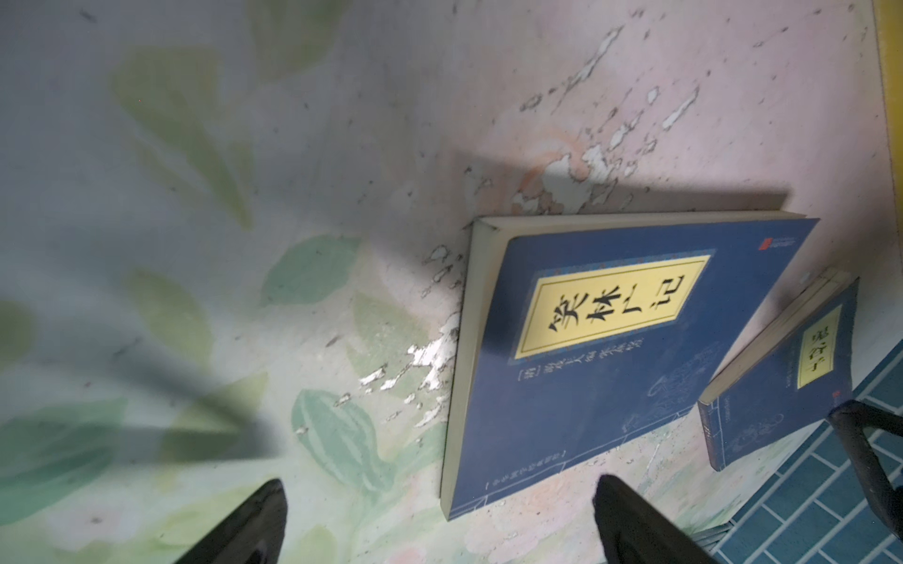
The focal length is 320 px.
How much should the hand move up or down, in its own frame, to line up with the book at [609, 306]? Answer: Target offset 0.034 m up.
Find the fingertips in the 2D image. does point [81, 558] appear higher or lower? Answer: Point [81, 558] is lower in the 2D image.
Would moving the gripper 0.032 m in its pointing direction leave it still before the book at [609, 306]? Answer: Yep
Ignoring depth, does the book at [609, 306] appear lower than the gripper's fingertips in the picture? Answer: Nope.
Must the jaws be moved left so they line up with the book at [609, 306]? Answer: Nope
